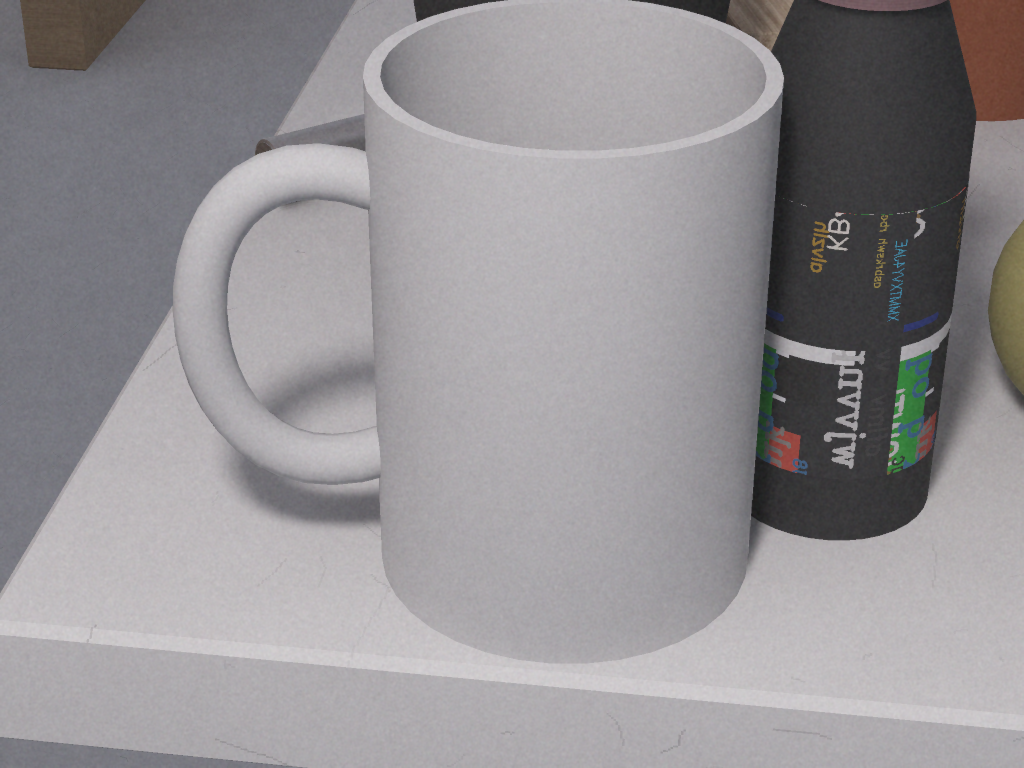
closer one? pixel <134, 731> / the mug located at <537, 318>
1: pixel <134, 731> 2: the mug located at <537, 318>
2: the mug located at <537, 318>
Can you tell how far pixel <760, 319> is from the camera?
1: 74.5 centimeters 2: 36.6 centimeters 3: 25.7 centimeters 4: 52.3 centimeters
2: 36.6 centimeters
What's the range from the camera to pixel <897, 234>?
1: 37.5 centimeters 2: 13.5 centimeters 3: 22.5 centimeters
1: 37.5 centimeters
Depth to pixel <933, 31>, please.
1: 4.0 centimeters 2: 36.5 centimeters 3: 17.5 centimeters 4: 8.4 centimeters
2: 36.5 centimeters
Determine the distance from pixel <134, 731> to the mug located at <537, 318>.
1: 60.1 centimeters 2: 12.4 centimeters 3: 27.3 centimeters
2: 12.4 centimeters
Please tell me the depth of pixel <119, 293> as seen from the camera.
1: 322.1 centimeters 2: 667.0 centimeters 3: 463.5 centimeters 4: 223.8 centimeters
4: 223.8 centimeters
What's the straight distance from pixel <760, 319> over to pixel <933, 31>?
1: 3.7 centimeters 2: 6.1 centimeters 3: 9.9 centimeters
2: 6.1 centimeters
